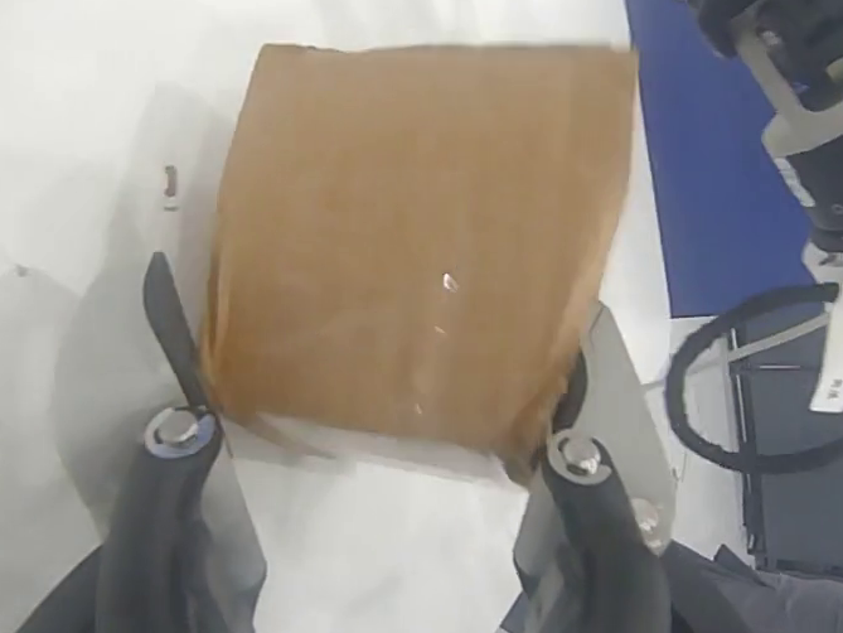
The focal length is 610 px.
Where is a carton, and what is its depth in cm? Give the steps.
Position in the image: (418, 238)
Edges: (388, 438), (443, 46)
Apparent size = √((443 − 388)² + (438 − 46)²) = 396 px
Physical size ≈ 7.7 cm
Depth = focal length × physical size / apparent size = 610 × 7.7 / 396 = 11.9 cm
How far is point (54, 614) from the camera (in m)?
0.078
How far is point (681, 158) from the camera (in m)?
0.664
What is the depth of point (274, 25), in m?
0.185
